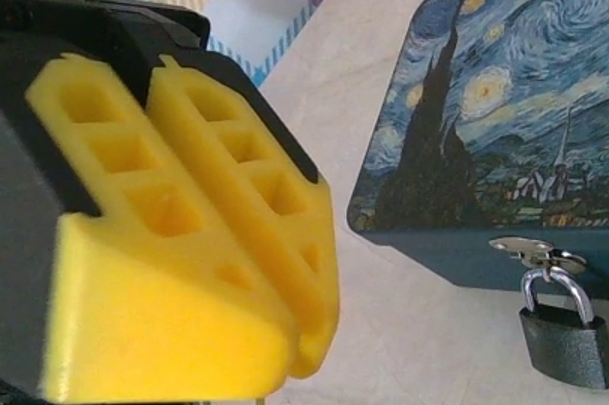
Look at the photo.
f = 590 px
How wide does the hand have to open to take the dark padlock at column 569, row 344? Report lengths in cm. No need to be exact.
Best guess: 3 cm.
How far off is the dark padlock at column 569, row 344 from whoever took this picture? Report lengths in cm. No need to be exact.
It's about 22 cm away.
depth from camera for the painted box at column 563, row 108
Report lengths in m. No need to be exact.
0.20 m or so.
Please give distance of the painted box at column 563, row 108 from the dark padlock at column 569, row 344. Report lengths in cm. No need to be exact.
9 cm
